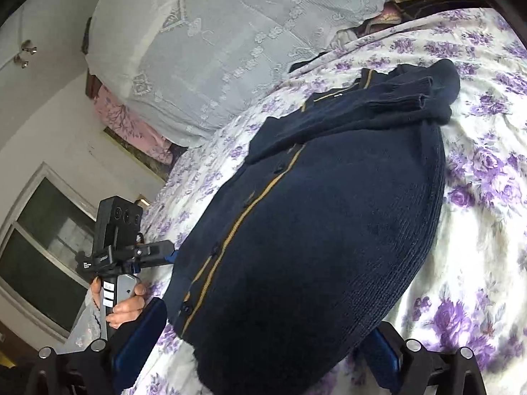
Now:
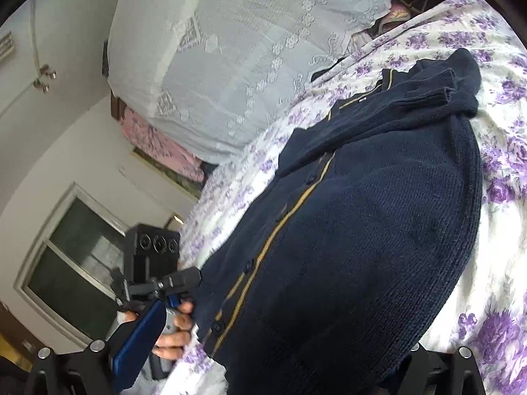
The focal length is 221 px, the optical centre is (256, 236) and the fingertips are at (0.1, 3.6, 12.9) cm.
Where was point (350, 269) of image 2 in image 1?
[313, 258]
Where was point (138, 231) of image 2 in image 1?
[113, 203]
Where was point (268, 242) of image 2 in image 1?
[235, 227]
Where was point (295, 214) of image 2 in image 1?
[261, 201]
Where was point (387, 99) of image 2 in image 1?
[362, 98]
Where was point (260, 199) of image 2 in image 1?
[228, 185]
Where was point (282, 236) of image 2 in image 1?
[248, 222]
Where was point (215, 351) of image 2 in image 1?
[183, 332]
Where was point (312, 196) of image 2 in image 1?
[279, 185]
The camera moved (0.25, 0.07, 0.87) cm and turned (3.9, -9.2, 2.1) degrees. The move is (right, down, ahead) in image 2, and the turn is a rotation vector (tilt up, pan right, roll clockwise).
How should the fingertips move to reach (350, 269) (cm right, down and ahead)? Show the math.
Same point in image 1: (313, 258)
Lens distortion: small
With the camera's turn undone = (313, 258) rotated by (-3.9, 9.2, -2.1) degrees = (355, 272)
Disparity in x = 355 - 350 = 5 px, too small to triangulate
Estimated depth ≈ 11.7 cm
Right of the camera ≈ 5.4 cm
Down from the camera ≈ 1.9 cm
From the fingertips = (right, down, depth) - fingertips = (5.4, 1.9, 11.7) - (0.1, 3.6, 12.9) = (5.3, -1.7, -1.2) cm
Between the fingers? no
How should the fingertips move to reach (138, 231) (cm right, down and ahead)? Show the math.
Same point in image 1: (113, 203)
Lens distortion: too large to triangulate
Estimated depth ≈ 24.7 cm
Right of the camera ≈ -14.8 cm
Down from the camera ≈ -0.6 cm
From the fingertips = (right, down, depth) - fingertips = (-14.8, -0.6, 24.7) - (0.1, 3.6, 12.9) = (-14.9, -4.2, 11.8) cm
Between the fingers? no
